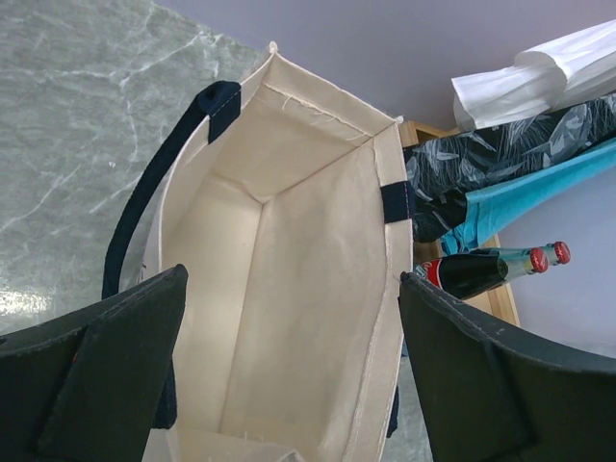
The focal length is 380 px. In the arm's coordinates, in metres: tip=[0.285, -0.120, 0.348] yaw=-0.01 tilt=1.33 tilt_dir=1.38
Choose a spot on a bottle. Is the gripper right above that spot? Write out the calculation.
Bottle: pixel (465, 274)
Spot straight below the gripper: (117, 344)
Gap right in the picture: about 0.341 m
Gap up in the picture: about 0.093 m
Picture right, in the arm's axes = (cos(yaw), sin(yaw)) = (cos(-0.01), sin(-0.01)) = (1.000, -0.010)
Picture up, in the arm's axes = (-sin(yaw), cos(yaw)) = (0.010, 1.000)
Move = gap right * picture right + gap up * picture up = 0.341 * (1.000, -0.010) + 0.093 * (0.010, 1.000) = (0.342, 0.090) m
New position = tip + move = (0.285, -0.120) + (0.342, 0.090) = (0.627, -0.030) m
Distance to move = sqrt(0.342^2 + 0.090^2) = 0.354 m
Lined up (within 0.02 m)? 0.354 >= 0.02, so no
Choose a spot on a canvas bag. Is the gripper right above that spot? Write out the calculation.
Canvas bag: pixel (285, 211)
Spot straight below the gripper: (117, 344)
Gap right in the picture: about 0.153 m
Gap up in the picture: about 0.172 m
Picture right, in the arm's axes = (cos(yaw), sin(yaw)) = (cos(-0.01), sin(-0.01)) = (1.000, -0.010)
Picture up, in the arm's axes = (-sin(yaw), cos(yaw)) = (0.010, 1.000)
Move = gap right * picture right + gap up * picture up = 0.153 * (1.000, -0.010) + 0.172 * (0.010, 1.000) = (0.155, 0.170) m
New position = tip + move = (0.285, -0.120) + (0.155, 0.170) = (0.440, 0.050) m
Distance to move = sqrt(0.155^2 + 0.170^2) = 0.230 m
Lined up (within 0.02 m)? 0.230 >= 0.02, so no
